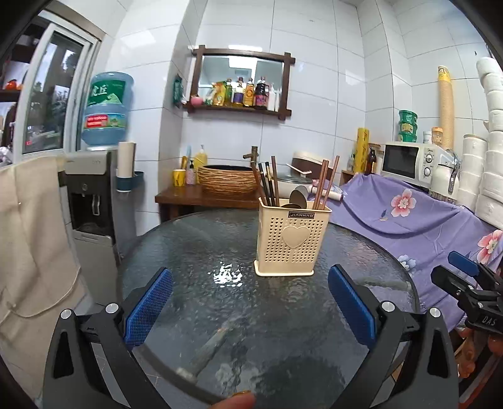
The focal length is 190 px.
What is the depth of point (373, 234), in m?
0.811
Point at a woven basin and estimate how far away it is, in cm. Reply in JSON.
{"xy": [227, 179], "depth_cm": 97.8}
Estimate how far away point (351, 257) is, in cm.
49.8
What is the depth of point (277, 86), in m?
1.225
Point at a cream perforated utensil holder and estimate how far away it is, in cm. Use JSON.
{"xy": [290, 240], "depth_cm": 37.3}
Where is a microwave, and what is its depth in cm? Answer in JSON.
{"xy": [408, 163], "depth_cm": 81.9}
